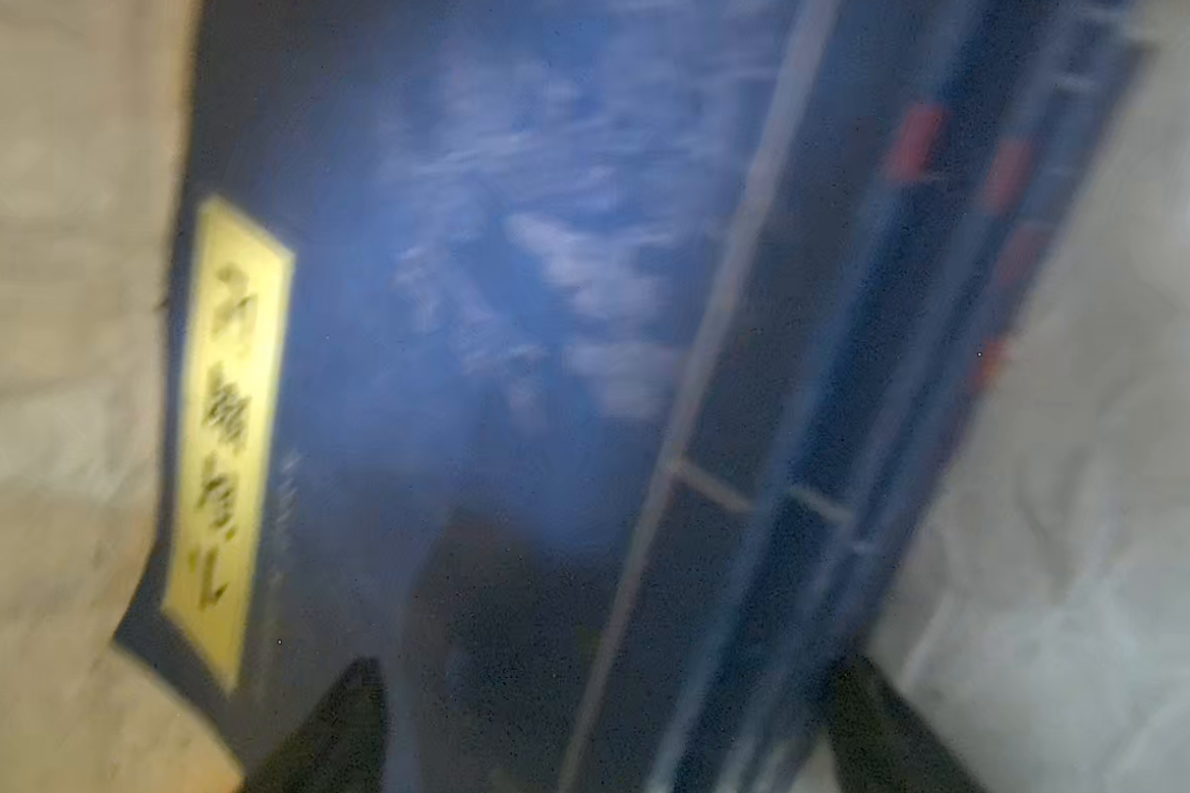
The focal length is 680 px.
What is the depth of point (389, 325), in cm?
10.8
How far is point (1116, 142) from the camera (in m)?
0.08
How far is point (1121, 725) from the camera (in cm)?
8.2
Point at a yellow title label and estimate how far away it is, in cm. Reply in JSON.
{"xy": [243, 266], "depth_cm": 13.3}
